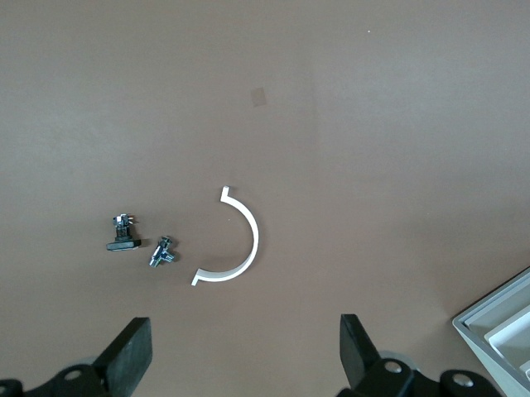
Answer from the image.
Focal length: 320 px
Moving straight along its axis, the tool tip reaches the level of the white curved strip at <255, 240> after 42cm.
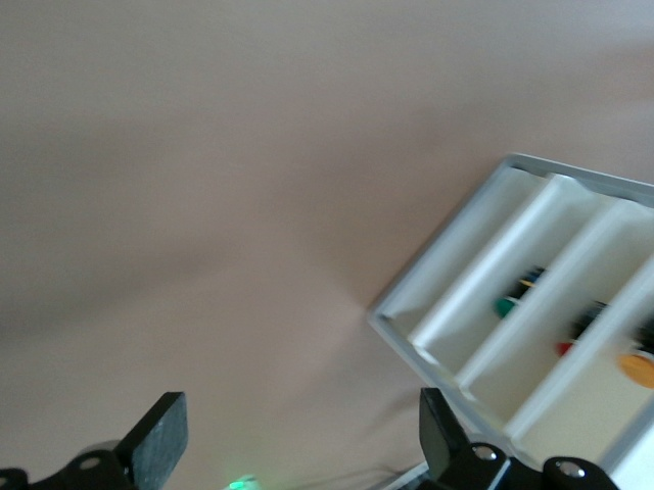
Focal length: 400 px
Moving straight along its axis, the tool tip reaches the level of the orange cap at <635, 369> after 18cm.
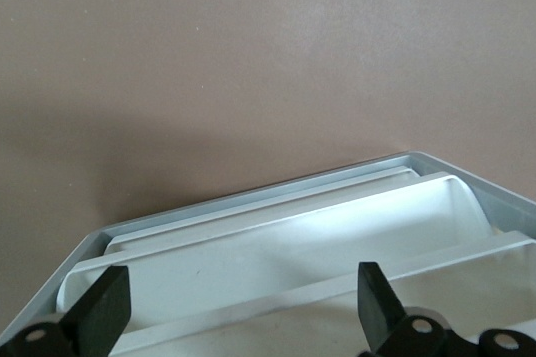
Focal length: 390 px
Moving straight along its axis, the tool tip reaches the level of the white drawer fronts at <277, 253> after 8cm.
